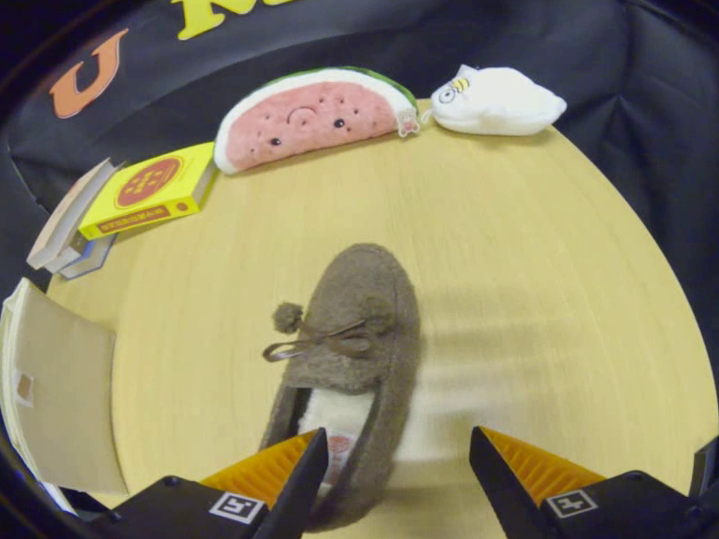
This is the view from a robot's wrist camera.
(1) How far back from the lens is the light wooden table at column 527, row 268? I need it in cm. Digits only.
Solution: 26.4
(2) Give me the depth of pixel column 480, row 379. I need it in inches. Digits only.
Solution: 8.4
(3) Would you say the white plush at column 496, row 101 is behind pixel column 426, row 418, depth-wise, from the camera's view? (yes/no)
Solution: yes
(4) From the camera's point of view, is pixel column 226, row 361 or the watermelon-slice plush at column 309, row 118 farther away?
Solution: watermelon-slice plush at column 309, row 118
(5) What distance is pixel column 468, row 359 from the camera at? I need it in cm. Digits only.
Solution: 22.4
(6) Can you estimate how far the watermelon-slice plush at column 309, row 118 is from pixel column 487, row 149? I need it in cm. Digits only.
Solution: 26.0
